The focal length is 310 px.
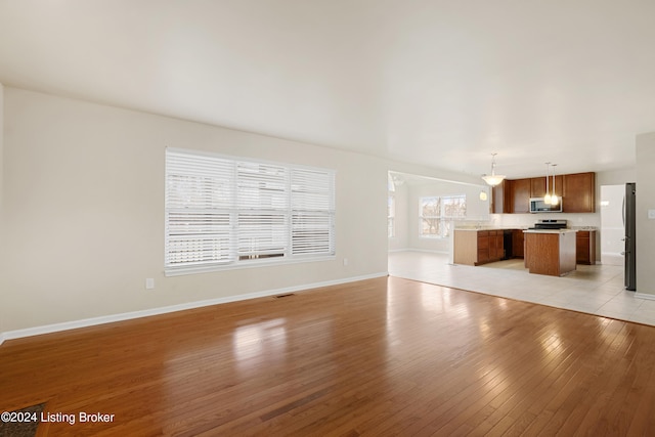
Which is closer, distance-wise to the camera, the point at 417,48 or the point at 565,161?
the point at 417,48

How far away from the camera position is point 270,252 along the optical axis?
5.09m

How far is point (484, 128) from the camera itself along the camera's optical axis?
452 centimetres

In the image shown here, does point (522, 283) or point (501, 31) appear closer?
point (501, 31)

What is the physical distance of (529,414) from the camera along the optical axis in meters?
1.96

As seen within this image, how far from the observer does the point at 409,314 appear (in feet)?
13.2

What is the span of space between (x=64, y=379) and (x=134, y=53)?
266cm

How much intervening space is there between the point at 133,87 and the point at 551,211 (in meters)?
10.2

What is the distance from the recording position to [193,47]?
96.6 inches

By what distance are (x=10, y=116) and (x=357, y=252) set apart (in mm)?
5219

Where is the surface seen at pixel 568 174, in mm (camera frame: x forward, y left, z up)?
(8727, -6812, 1244)

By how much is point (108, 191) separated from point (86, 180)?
0.24 metres

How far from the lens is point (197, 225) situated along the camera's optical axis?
4.35 meters

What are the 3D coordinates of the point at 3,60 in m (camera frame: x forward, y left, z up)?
(2.66, 2.79, 1.36)

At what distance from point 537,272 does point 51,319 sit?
27.6ft

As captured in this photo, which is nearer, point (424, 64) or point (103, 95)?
point (424, 64)

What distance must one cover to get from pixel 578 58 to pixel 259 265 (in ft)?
14.6

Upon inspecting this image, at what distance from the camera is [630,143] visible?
534 centimetres

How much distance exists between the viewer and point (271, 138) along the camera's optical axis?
5.06 metres

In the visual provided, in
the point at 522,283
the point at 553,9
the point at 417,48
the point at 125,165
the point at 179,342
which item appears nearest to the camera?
the point at 553,9

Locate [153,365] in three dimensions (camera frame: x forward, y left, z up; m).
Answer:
(2.63, 1.48, -1.25)

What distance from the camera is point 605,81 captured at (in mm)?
2967

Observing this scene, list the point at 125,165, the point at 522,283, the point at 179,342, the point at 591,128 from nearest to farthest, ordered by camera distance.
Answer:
1. the point at 179,342
2. the point at 125,165
3. the point at 591,128
4. the point at 522,283
